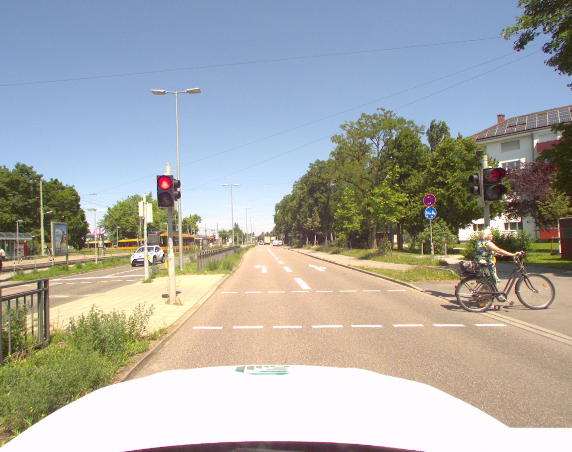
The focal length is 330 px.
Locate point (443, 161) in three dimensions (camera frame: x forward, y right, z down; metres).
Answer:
(30.38, 13.49, -5.43)

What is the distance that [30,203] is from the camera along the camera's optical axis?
50643 millimetres

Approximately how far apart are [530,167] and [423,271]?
29.2 meters

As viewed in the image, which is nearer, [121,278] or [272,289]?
[272,289]

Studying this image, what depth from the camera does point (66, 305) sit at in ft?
24.8

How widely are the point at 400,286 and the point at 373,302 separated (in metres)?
3.11

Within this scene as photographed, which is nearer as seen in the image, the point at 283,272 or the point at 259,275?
the point at 259,275

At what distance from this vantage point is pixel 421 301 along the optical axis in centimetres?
821

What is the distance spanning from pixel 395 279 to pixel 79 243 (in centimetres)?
8179

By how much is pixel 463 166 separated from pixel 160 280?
26021 millimetres

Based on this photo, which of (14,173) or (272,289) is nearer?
(272,289)

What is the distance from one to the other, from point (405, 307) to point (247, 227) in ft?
211

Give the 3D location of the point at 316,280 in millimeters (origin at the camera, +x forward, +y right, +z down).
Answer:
(12530, 1093, 2033)

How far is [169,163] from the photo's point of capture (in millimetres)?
7791

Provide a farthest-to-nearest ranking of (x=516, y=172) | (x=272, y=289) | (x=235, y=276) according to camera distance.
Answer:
(x=516, y=172), (x=235, y=276), (x=272, y=289)

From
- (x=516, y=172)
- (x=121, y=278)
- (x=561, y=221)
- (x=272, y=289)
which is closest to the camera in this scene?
(x=272, y=289)

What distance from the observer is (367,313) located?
6859mm

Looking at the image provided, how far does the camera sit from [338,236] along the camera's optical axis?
59437mm

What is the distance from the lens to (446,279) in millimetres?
11296

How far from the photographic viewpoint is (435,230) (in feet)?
89.5

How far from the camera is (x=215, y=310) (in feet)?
23.8

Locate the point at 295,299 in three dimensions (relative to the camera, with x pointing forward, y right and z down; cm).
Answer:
(841, 20, 186)

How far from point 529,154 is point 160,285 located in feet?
167
